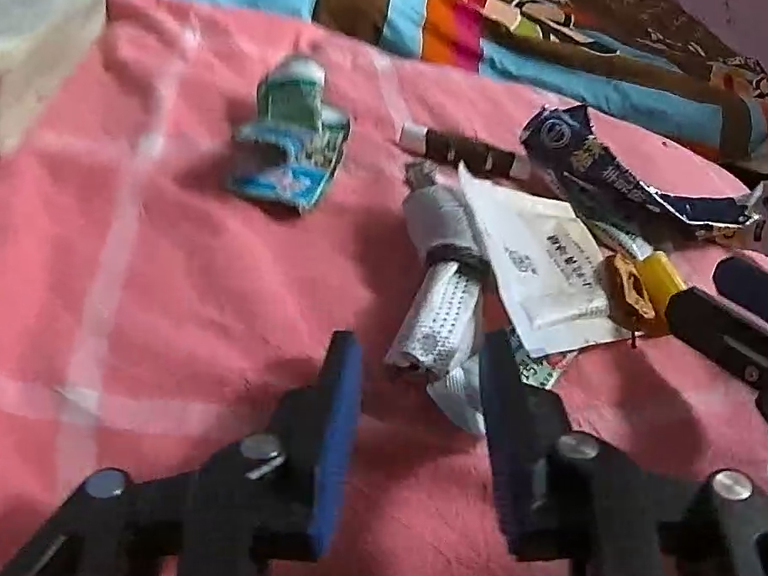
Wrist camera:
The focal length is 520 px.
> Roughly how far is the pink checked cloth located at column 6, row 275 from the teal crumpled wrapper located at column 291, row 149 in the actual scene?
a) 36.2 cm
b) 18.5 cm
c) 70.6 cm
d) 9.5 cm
d
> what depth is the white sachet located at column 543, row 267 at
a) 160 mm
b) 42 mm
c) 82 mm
a
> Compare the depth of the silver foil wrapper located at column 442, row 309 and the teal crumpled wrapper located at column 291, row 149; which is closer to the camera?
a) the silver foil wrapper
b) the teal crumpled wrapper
a
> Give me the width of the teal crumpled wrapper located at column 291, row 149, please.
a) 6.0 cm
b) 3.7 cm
b
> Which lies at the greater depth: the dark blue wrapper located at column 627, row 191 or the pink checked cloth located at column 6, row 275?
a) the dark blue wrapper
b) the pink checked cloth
a
